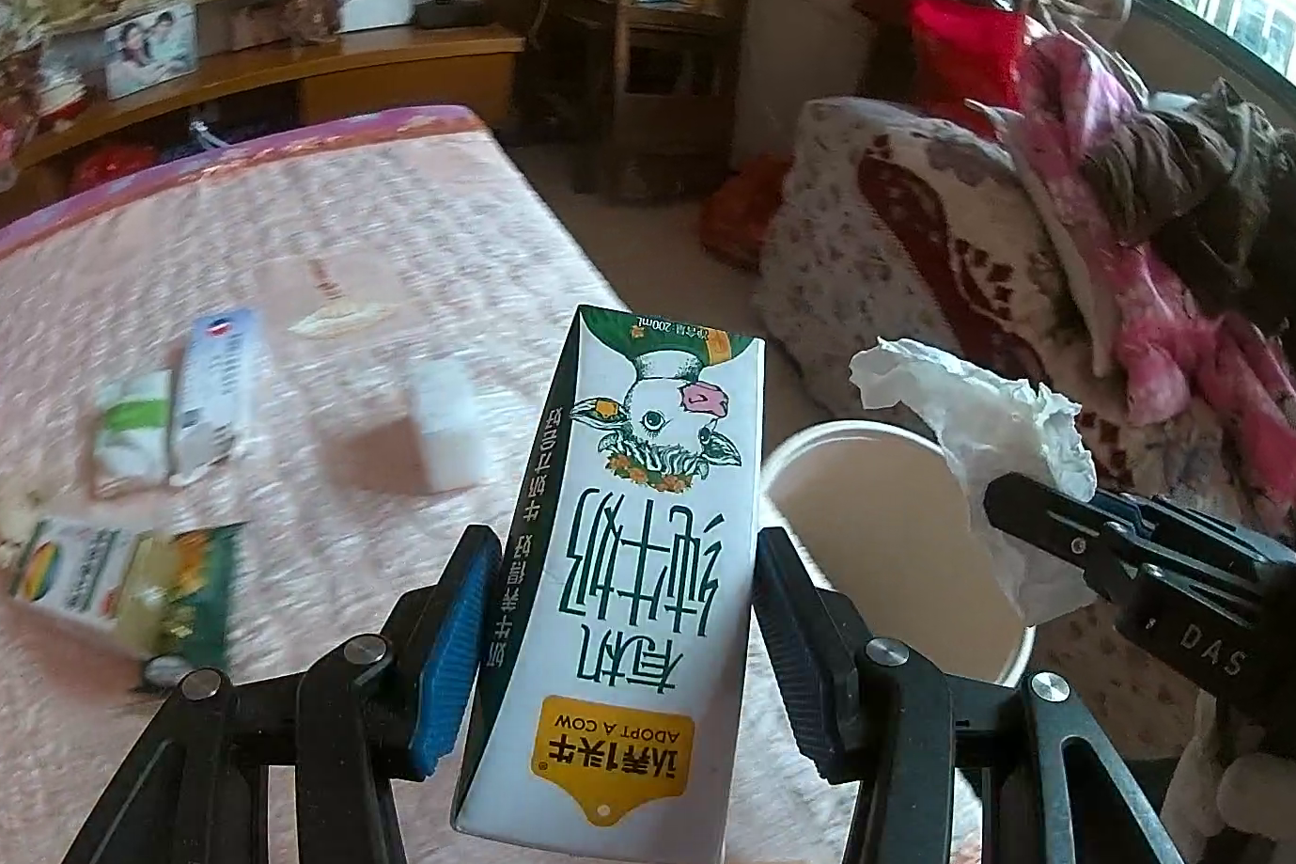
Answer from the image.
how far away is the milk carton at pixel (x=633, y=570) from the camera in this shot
The milk carton at pixel (x=633, y=570) is at a depth of 0.100 meters.
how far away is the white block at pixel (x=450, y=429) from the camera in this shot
The white block at pixel (x=450, y=429) is at a depth of 0.240 meters.
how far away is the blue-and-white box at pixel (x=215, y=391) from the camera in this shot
The blue-and-white box at pixel (x=215, y=391) is at a depth of 0.257 meters.
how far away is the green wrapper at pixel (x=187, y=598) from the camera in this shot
The green wrapper at pixel (x=187, y=598) is at a depth of 0.179 meters.
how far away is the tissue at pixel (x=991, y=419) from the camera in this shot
The tissue at pixel (x=991, y=419) is at a depth of 0.143 meters.
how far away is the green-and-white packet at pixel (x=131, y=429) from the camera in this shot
The green-and-white packet at pixel (x=131, y=429) is at a depth of 0.226 meters.
